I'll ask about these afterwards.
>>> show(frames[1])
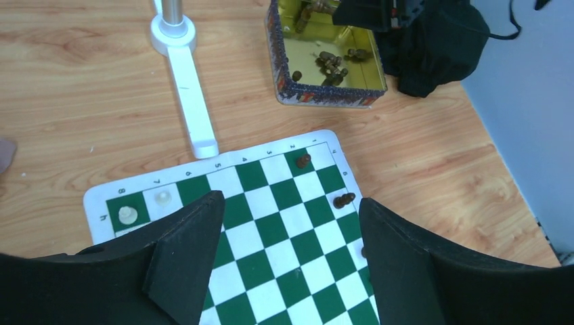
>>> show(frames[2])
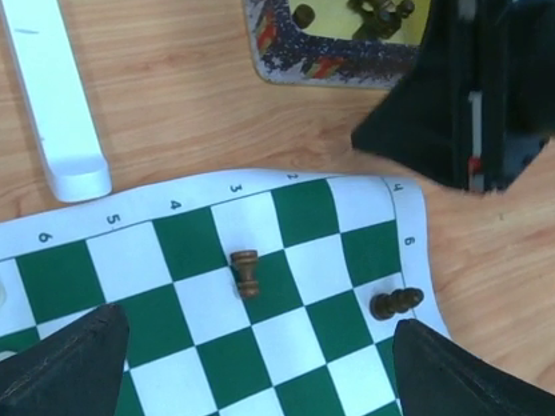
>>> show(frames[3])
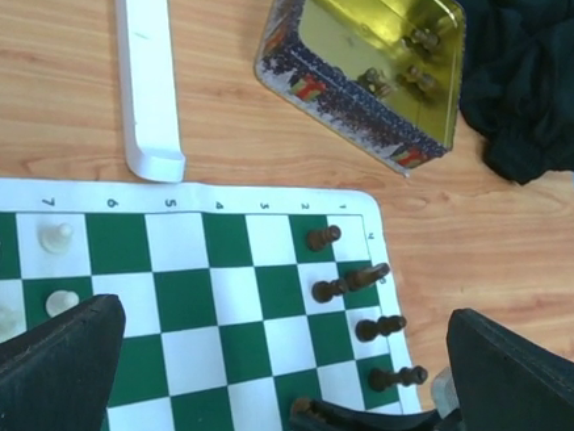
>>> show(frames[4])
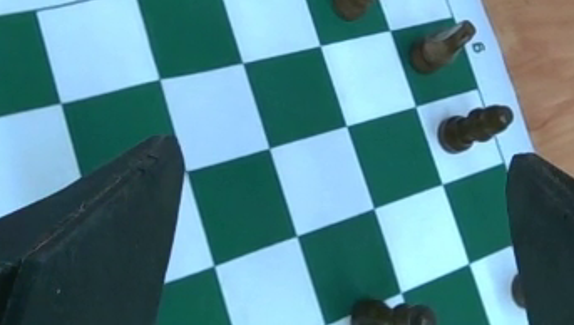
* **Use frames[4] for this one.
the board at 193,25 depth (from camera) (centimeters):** 30
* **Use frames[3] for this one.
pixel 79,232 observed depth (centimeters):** 32
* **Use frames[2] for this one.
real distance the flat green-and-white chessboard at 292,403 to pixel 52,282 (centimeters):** 15
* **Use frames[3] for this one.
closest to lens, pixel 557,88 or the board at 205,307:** board at 205,307
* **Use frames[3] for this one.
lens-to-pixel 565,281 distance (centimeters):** 62
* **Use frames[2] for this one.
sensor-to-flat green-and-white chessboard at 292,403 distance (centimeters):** 32
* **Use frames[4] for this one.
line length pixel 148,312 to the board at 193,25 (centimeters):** 18
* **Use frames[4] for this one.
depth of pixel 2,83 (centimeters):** 27
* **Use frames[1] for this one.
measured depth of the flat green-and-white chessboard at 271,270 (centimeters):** 35
